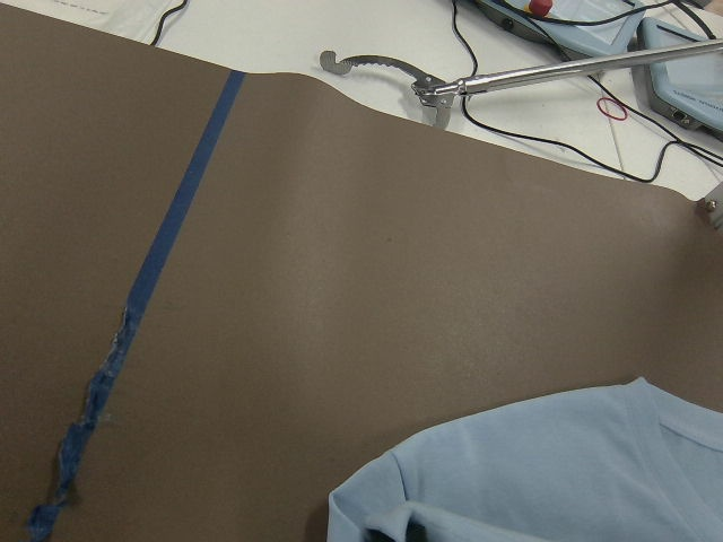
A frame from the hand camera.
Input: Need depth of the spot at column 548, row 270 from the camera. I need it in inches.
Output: 13.2in.
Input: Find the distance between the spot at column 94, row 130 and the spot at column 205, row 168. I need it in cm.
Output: 6.7cm.
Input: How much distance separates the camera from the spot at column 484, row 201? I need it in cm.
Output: 35.5cm.
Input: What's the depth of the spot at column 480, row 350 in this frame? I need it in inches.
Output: 11.3in.
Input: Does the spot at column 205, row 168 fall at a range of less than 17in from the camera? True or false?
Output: True.
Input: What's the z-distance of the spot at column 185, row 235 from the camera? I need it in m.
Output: 0.282m.
